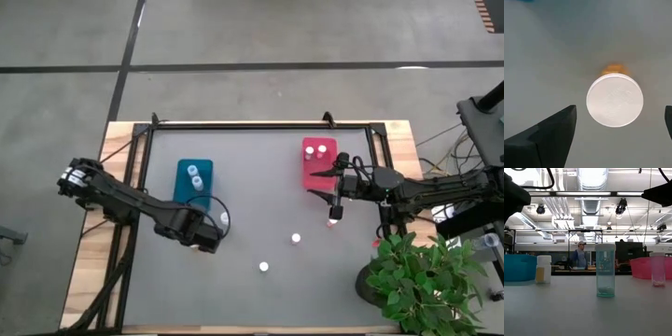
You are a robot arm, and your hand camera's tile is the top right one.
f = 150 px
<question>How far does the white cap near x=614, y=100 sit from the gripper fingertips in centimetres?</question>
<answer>0.9cm</answer>
